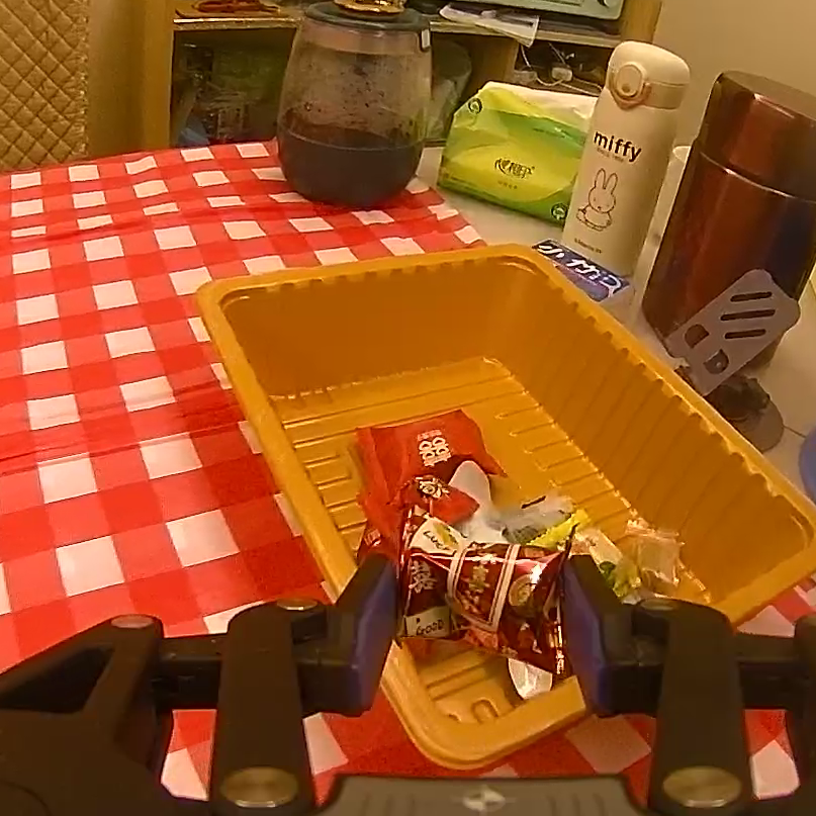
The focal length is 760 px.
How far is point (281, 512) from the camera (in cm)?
34.6
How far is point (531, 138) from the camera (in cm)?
64.7
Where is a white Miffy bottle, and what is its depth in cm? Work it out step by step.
Position in the image: (619, 154)
Edges: (584, 146), (666, 168)
Span in the image = sqrt((666 - 584)**2 + (168 - 146)**2) = 85 px
Physical span ~ 6.5 cm
Depth = focal length * physical span / span in the image = 760 * 6.5 / 85 = 58.1 cm
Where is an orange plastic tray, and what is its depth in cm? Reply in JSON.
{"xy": [715, 447], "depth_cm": 35.6}
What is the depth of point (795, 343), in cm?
58.7
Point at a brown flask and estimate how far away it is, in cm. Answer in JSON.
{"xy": [745, 214], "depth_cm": 47.2}
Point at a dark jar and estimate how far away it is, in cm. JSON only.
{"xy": [351, 103], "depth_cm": 55.2}
